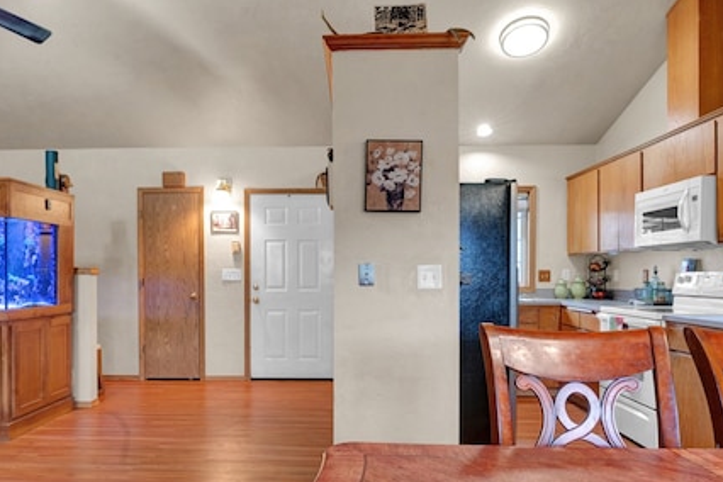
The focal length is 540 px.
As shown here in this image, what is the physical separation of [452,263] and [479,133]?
122 inches

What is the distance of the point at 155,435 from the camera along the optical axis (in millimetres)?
3588

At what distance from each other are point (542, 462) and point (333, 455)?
40 cm

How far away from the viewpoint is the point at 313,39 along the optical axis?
4.26m

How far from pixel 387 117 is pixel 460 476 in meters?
1.87

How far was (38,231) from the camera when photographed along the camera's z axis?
3984 millimetres

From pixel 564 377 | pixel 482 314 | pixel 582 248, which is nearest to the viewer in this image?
pixel 564 377

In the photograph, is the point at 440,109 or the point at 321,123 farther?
the point at 321,123

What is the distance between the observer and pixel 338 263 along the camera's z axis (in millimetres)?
2488

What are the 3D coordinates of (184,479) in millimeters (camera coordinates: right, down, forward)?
(-976, 1311, 2835)

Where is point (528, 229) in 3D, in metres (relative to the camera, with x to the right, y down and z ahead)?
(1.67, -0.10, 5.51)

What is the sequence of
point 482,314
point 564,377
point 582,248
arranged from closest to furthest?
point 564,377
point 482,314
point 582,248

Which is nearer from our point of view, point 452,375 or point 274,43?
point 452,375

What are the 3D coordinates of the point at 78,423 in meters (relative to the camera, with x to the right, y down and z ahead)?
(-2.11, 1.36, 3.84)

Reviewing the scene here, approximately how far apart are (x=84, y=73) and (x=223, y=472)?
3.57m

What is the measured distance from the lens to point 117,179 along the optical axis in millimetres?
5505

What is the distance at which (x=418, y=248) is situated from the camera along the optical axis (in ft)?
8.18

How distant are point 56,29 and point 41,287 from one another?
6.57ft

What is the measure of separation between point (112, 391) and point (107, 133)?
252 cm

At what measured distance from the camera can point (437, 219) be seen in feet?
8.21

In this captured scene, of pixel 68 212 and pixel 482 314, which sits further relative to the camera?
pixel 68 212

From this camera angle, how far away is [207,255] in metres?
5.48

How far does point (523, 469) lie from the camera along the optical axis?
3.18ft
